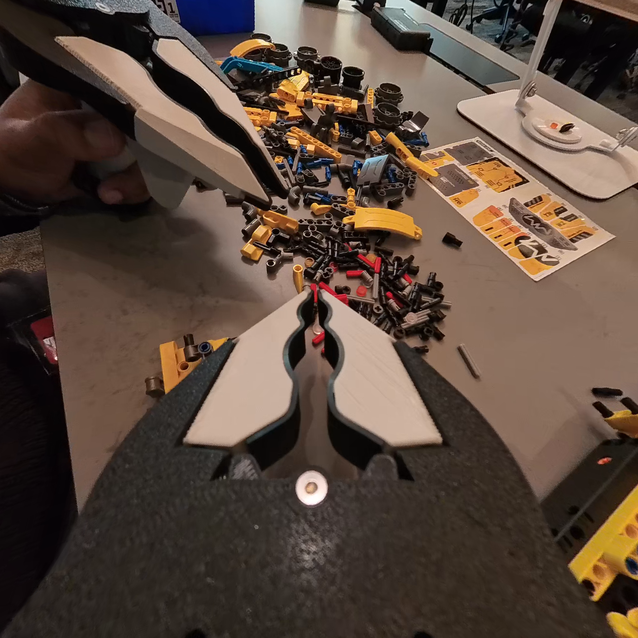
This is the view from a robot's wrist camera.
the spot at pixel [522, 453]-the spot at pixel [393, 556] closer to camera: the spot at pixel [393, 556]
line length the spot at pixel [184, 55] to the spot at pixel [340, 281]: 159 mm
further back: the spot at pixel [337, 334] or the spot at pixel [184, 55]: the spot at pixel [184, 55]
